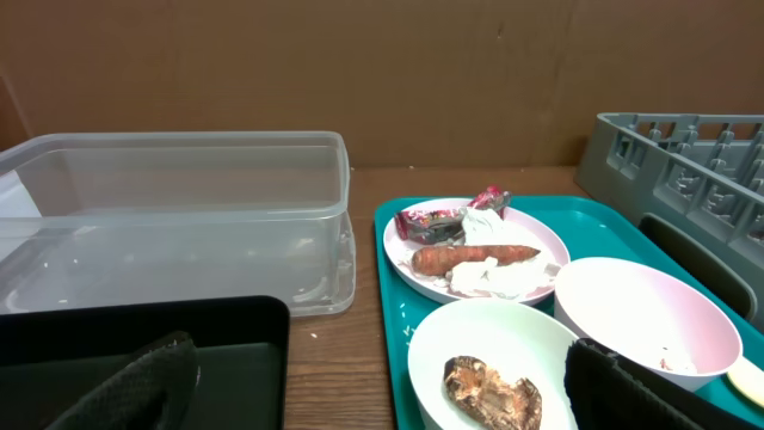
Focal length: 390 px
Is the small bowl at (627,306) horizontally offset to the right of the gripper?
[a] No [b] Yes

b

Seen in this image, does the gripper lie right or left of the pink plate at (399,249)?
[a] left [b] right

a

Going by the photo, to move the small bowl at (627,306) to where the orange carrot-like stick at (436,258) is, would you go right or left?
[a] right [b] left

b

